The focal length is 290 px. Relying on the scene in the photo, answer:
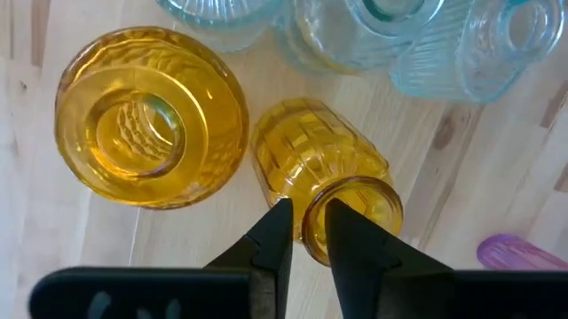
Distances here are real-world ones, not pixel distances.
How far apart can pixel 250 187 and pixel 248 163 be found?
0.059ft

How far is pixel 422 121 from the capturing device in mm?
215

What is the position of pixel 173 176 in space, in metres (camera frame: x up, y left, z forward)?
(-0.005, 0.039, 0.101)

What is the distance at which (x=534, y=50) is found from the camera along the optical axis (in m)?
0.129

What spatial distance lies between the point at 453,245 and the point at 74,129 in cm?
34.9

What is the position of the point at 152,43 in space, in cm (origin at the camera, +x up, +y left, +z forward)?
(4.1, 4.6, 9.9)

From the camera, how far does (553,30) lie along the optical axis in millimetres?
127

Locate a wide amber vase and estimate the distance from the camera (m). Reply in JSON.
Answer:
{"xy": [152, 116], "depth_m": 0.094}

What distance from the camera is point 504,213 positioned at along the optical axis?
0.311 meters

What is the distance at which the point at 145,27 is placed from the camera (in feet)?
0.668

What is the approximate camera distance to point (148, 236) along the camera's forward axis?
0.203m

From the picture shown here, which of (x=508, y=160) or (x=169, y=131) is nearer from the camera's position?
(x=169, y=131)

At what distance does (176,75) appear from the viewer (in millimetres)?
94

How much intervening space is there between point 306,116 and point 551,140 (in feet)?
0.992

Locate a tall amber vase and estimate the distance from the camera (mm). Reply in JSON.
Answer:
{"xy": [315, 151], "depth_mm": 114}

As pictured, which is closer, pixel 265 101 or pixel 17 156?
pixel 265 101

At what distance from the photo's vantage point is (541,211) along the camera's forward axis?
319 mm

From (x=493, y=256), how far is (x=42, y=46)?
1.446 ft

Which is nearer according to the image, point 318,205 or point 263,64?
point 318,205
